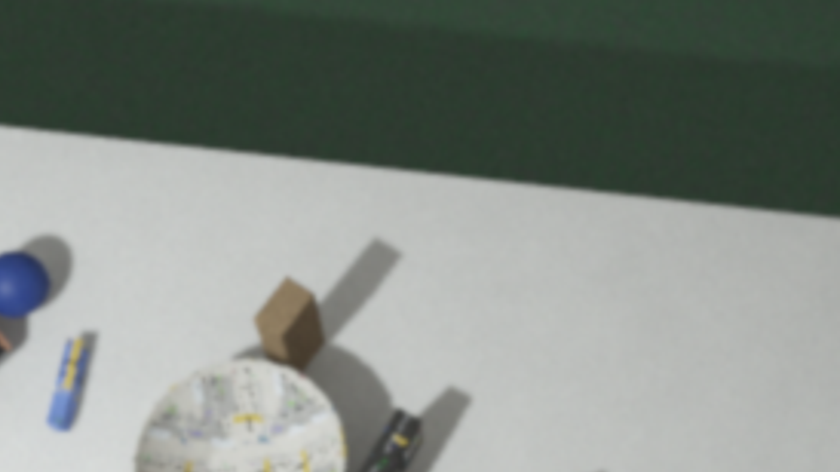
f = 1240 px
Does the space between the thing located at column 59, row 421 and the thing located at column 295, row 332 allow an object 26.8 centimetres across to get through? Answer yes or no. no
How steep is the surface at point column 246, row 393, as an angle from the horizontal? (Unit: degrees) around 52°
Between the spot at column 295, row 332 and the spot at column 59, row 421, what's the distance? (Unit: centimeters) around 23.8 centimetres
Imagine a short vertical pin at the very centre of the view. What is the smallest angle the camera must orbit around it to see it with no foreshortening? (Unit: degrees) around 63°
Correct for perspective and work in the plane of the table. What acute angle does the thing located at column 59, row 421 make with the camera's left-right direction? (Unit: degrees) around 84°
